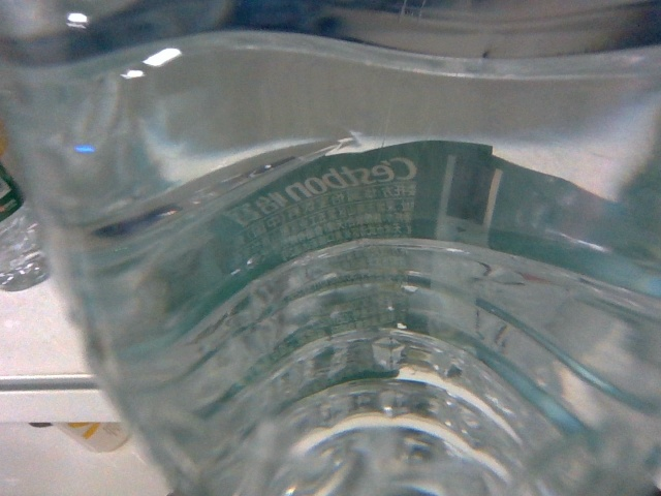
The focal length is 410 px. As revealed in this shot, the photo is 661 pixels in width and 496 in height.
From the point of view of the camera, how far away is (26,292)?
13.36 inches

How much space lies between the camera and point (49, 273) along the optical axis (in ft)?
1.08

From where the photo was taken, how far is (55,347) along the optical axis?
29.2cm

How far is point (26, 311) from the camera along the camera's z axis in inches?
12.73
